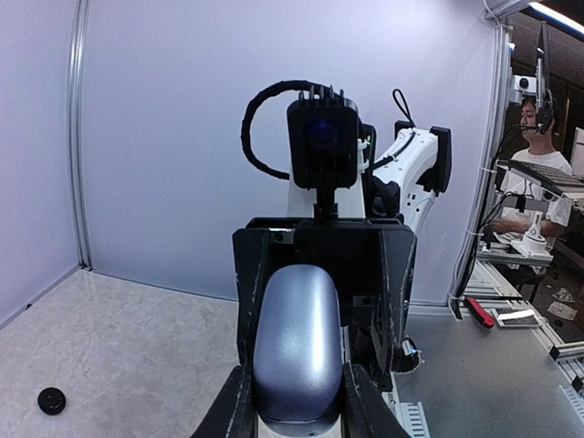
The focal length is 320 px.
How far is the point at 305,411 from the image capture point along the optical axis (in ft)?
0.237

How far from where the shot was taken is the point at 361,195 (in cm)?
19.9

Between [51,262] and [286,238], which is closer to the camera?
[286,238]

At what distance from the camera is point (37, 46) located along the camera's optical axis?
0.498m

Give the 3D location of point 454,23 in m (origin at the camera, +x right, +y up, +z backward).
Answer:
(0.353, 0.429, -0.552)

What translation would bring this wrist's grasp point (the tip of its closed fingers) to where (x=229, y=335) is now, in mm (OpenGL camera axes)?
(-127, -178, -508)

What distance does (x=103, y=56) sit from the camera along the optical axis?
0.640 meters

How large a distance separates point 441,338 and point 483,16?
0.729 m

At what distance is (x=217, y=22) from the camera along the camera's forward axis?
23.71 inches

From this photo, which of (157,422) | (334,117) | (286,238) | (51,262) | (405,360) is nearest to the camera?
(334,117)

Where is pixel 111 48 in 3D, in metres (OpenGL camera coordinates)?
(-0.449, 0.423, -0.633)

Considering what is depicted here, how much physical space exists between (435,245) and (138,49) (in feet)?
2.790

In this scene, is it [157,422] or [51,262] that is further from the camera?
[51,262]

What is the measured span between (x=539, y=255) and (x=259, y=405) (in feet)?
4.639

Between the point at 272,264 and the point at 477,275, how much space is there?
995 mm

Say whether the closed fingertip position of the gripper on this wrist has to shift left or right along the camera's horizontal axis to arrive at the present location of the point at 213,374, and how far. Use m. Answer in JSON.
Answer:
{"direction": "left", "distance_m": 0.136}

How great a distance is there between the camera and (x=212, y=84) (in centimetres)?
64.9

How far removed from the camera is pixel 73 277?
0.697m

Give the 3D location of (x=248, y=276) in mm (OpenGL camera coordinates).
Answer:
(-22, -29, -159)

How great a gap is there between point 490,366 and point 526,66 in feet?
12.370

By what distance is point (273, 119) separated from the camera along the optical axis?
66.4cm

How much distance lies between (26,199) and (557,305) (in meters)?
3.591

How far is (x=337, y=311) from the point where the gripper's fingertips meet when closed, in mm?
26

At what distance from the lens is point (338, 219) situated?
0.210 metres

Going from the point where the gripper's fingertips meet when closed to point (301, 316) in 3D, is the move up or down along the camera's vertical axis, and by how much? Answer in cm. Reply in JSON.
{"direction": "up", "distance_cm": 2.3}

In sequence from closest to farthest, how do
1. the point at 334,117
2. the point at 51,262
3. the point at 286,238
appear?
the point at 334,117
the point at 286,238
the point at 51,262

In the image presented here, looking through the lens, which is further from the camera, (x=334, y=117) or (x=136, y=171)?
(x=136, y=171)
